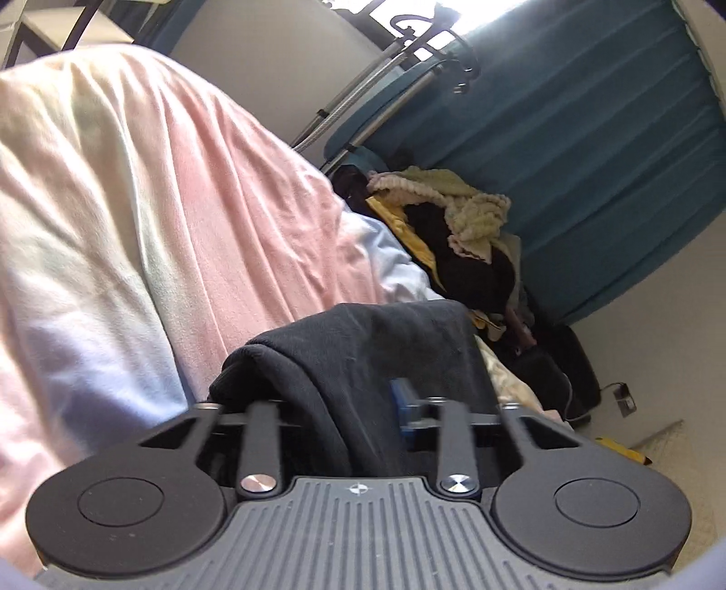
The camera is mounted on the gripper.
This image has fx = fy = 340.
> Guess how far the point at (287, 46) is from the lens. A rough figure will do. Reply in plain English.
The point at (287, 46) has a depth from the camera of 111 cm.
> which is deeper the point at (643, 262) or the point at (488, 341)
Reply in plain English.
Between the point at (643, 262) and the point at (488, 341), the one lying at greater depth is the point at (643, 262).
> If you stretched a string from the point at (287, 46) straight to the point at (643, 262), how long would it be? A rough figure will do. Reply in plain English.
Measured point to point, the point at (287, 46) and the point at (643, 262) are 217 cm apart.
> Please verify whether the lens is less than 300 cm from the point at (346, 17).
yes
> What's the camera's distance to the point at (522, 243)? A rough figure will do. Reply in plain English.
The point at (522, 243) sits 153 cm from the camera.
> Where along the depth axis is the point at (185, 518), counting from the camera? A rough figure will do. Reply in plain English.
Seen from the camera, the point at (185, 518) lies at a depth of 5 cm.
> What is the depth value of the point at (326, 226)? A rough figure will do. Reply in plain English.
The distance from the camera to the point at (326, 226) comes out to 37 cm.
